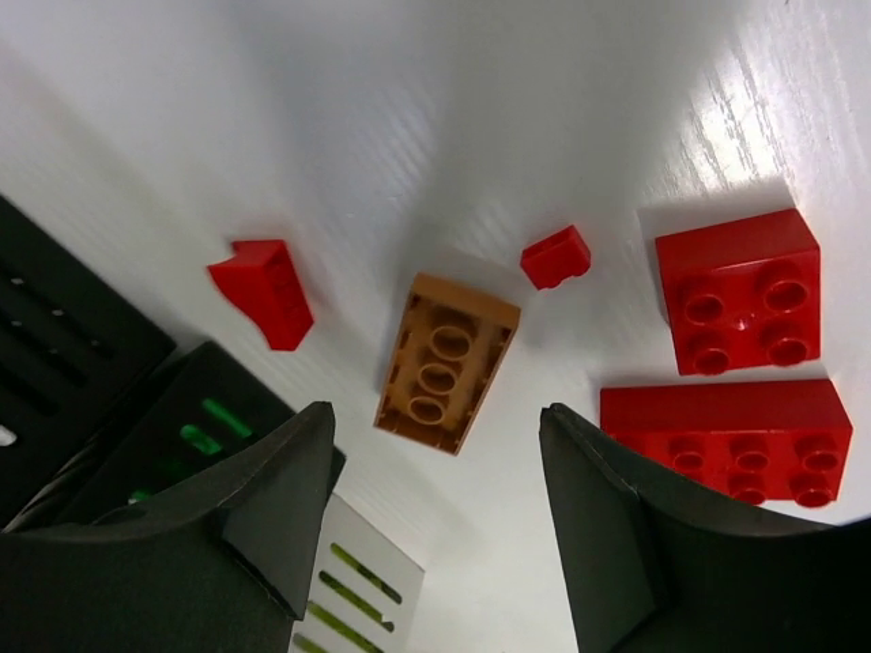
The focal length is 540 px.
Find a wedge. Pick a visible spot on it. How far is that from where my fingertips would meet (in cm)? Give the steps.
Where the fingertips would meet: at (435, 410), depth ≈ 14.9 cm
Wedge: at (268, 289), depth ≈ 15.7 cm
Ahead = object depth - fingertip depth = 15.7 - 14.9 = 0.8 cm
Right of the fingertips ≈ -4.9 cm
Down from the fingertips ≈ -3.4 cm
Total distance = √(ahead² + right² + down²) = √(0.8² + (-4.9)² + (-3.4)²) = 6.0 cm
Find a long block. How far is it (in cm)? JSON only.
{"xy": [724, 423], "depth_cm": 14.8}
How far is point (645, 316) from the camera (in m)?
0.15
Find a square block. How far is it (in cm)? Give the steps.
Location: (738, 289)
Edges: (730, 222), (761, 366)
Span in pixels = √((761 - 730)² + (366 - 222)²) = 147 px
True span ≈ 3.5 cm
Distance = focal length × true span / span in pixels = 540 × 3.5 / 147 = 12.9 cm
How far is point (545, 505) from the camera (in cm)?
21.6
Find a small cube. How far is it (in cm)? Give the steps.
Location: (557, 257)
Edges: (527, 274), (586, 245)
Span in pixels = √((586 - 527)² + (274 - 245)²) = 66 px
True span ≈ 1.7 cm
Distance = focal length × true span / span in pixels = 540 × 1.7 / 66 = 13.9 cm
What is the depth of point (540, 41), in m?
0.11
